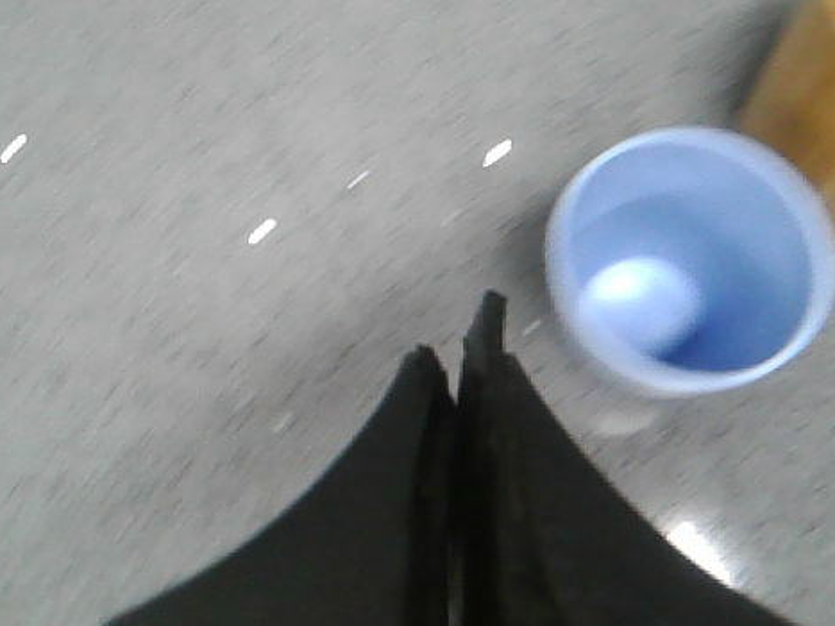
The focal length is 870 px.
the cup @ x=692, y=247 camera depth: 33.1 cm
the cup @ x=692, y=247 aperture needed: 8.3 cm
